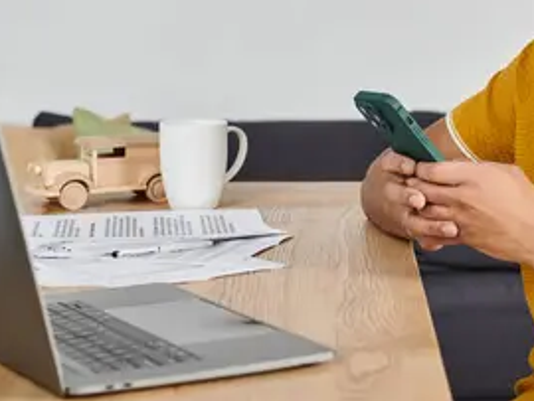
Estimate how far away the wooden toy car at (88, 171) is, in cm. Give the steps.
Edge pixels: (28, 177), (160, 167)
Physical size ≈ 17.1 cm
Size in the image = √((160 - 28)² + (177 - 167)²) = 132 px
Focal length ≈ 1550 px
Depth = focal length · physical size / size in the image = 1550 · 17.1 / 132 = 200.8 cm
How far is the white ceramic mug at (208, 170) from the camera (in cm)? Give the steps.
Edge pixels: (203, 118), (203, 208)
Physical size ≈ 11.3 cm
Size in the image = 208 - 118 = 90 px
Depth = focal length · physical size / size in the image = 1550 · 11.3 / 90 = 194.6 cm
